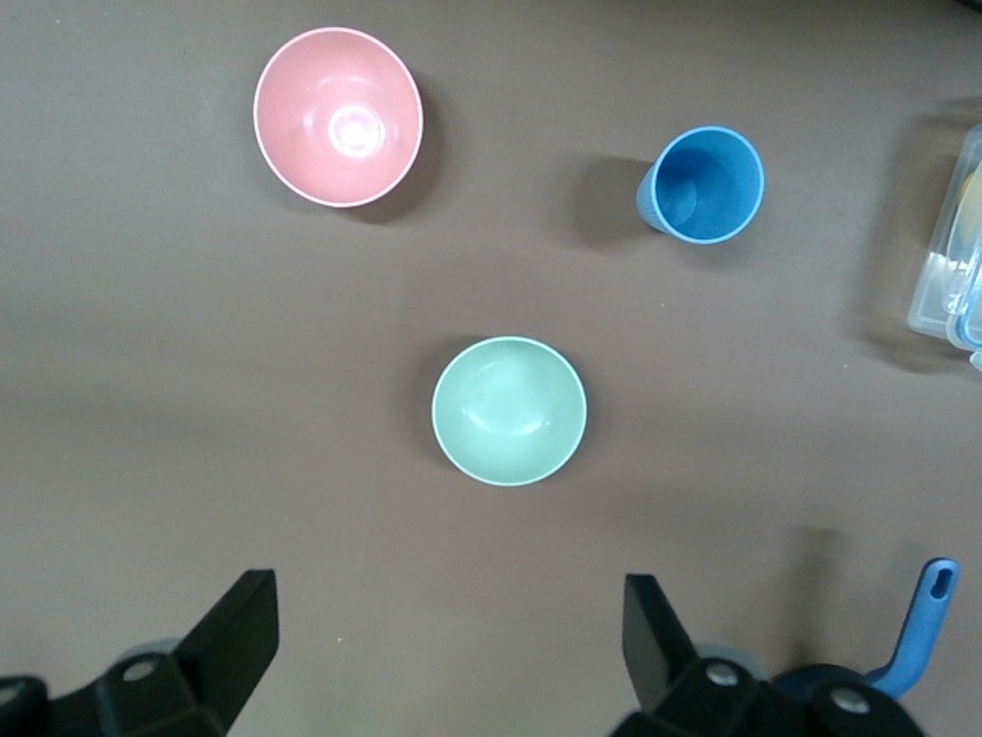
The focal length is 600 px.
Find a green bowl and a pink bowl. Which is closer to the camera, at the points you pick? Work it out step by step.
Green bowl: at (510, 399), depth ≈ 57.2 cm
Pink bowl: at (339, 108), depth ≈ 50.9 cm
Depths: 50.9 < 57.2
Answer: pink bowl
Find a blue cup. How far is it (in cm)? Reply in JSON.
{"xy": [700, 192], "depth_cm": 52.7}
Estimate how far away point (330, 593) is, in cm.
61.5
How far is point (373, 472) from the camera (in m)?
0.589
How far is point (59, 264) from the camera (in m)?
0.548
